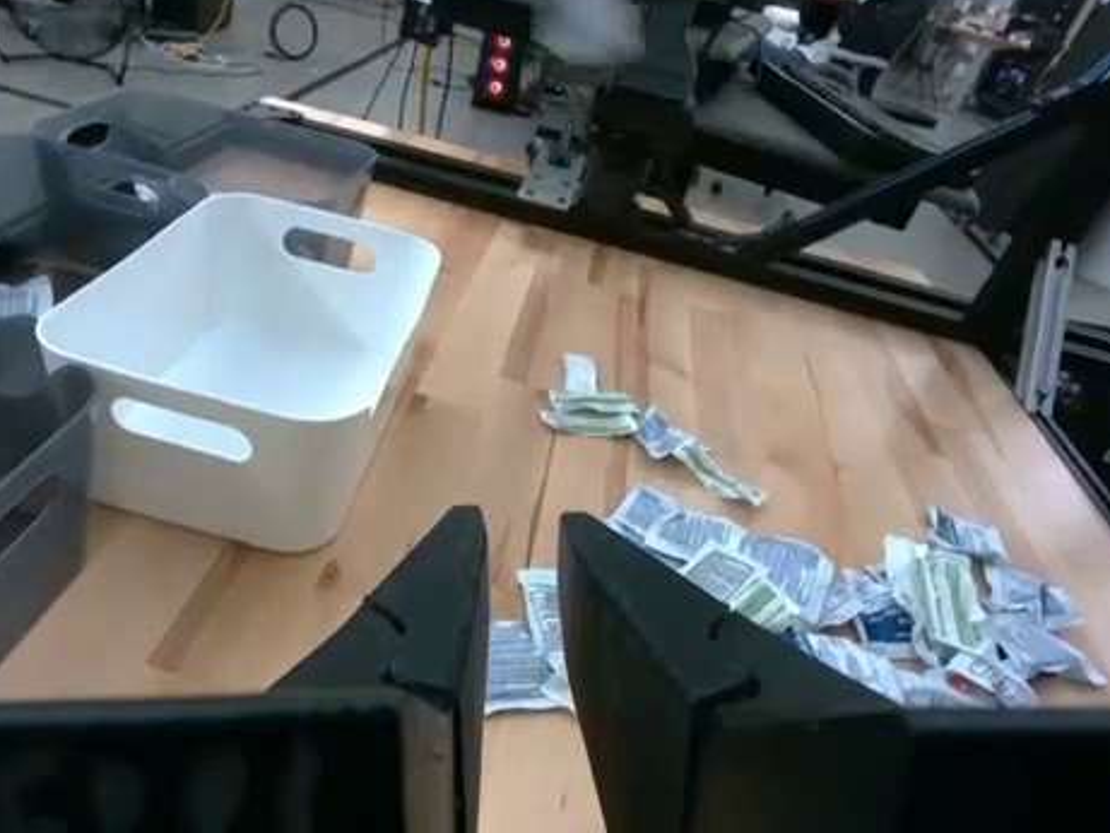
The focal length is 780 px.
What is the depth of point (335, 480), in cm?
34.0
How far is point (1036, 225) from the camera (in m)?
0.67
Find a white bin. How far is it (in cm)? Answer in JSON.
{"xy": [241, 340], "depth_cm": 48.3}
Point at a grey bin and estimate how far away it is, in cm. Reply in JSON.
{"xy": [237, 150], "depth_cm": 65.0}
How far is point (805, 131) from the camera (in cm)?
103.2
